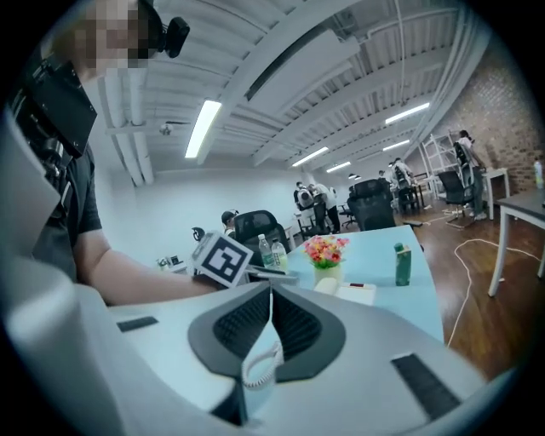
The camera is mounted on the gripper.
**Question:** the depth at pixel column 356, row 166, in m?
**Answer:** 4.33 m.

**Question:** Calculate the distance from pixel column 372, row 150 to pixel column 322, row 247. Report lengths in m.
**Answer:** 5.55 m.

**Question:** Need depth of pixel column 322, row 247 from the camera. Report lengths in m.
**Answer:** 0.41 m.

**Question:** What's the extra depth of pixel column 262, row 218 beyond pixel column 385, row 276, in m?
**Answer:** 0.55 m.

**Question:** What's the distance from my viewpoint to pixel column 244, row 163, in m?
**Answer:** 3.49 m.

